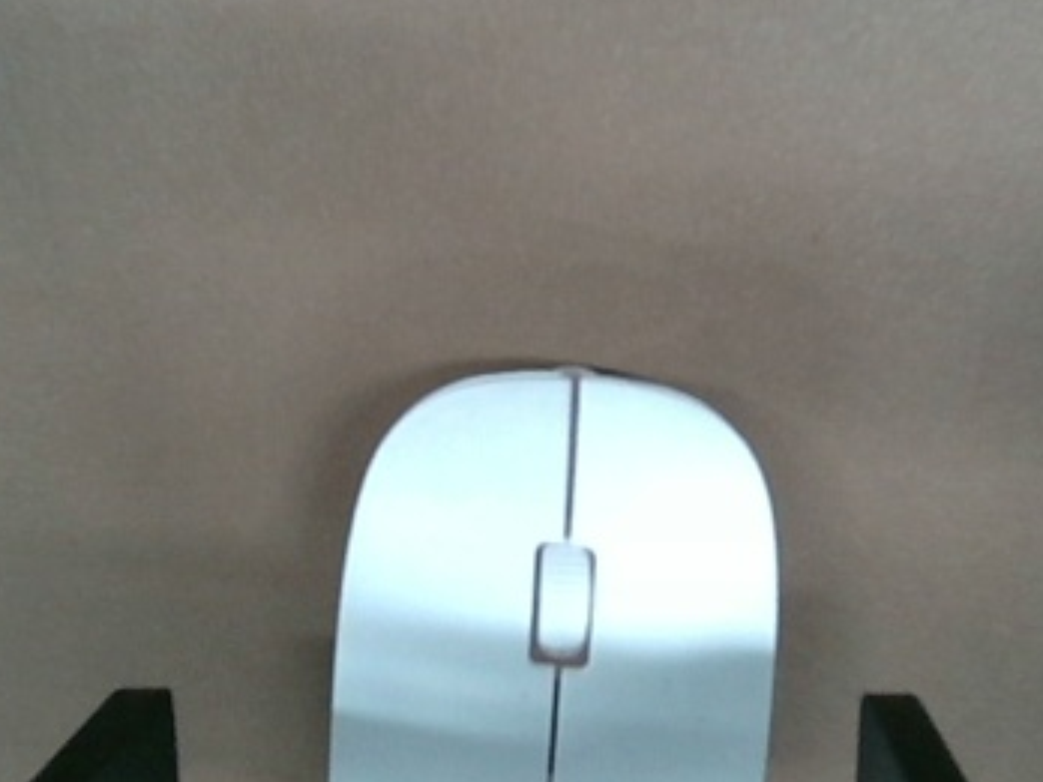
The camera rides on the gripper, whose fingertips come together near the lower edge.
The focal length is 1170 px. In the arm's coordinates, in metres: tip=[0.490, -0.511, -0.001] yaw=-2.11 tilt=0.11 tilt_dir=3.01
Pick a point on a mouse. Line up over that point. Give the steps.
Mouse: pixel (555, 702)
Going straight down, the gripper lands at: (517, 766)
Gap right in the image ~ 0.005 m
Gap up in the image ~ 0.021 m
Image right, in the arm's axes = (cos(yaw), sin(yaw)) = (cos(-2.11), sin(-2.11)) = (-0.513, -0.858)
Image up, in the arm's axes = (-sin(yaw), cos(yaw)) = (0.858, -0.513)
Move = gap right * image right + gap up * image up = 0.005 * (-0.513, -0.858) + 0.021 * (0.858, -0.513) = (0.015, -0.015) m
New position = tip + move = (0.490, -0.511) + (0.015, -0.015) = (0.505, -0.526) m
Distance to move = sqrt(0.015**2 + (-0.015)**2) = 0.021 m
Lined up already (within 0.02 m)? 0.021 >= 0.02, so no
